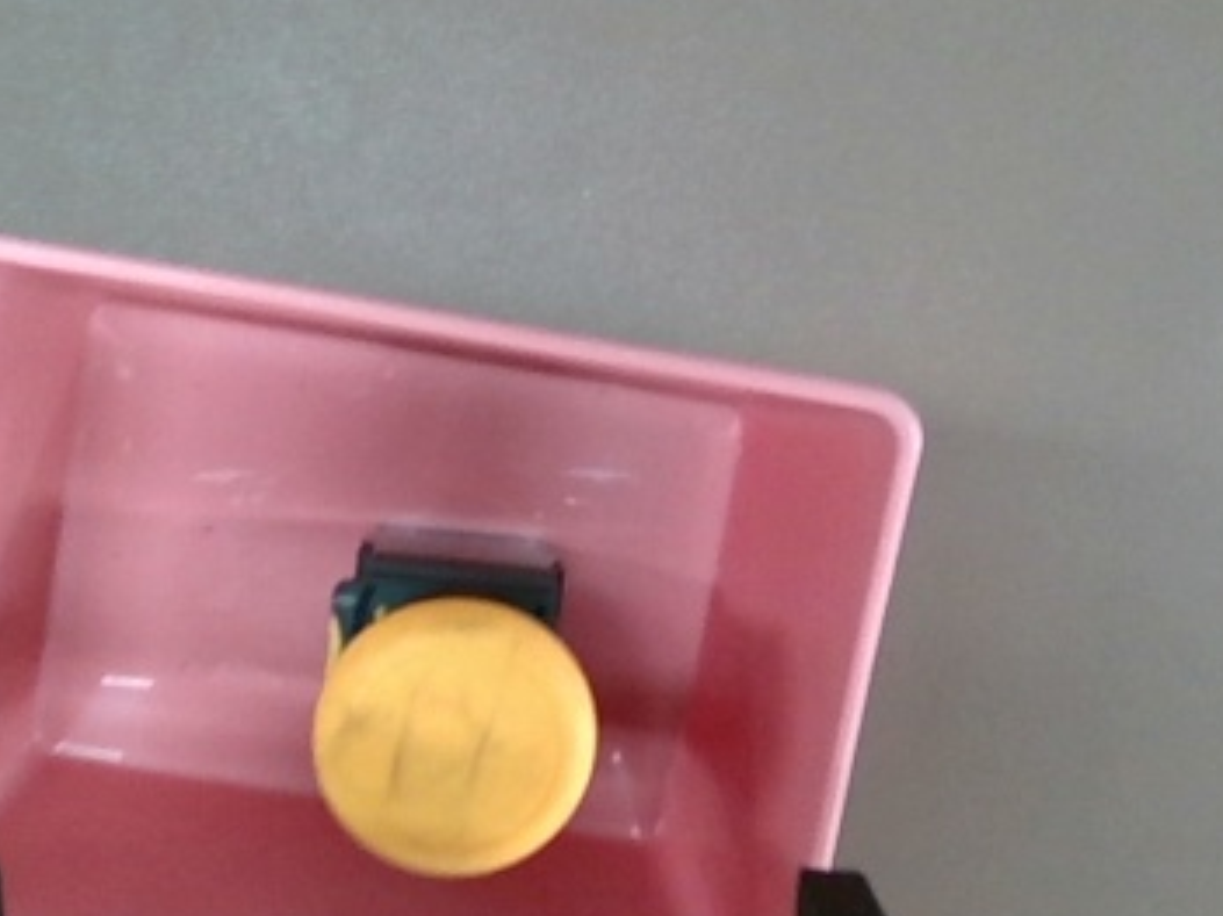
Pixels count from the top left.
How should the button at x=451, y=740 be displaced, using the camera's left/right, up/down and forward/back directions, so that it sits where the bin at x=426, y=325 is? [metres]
left by 0.004, then up by 0.057, then forward by 0.007
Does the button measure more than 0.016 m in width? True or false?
true
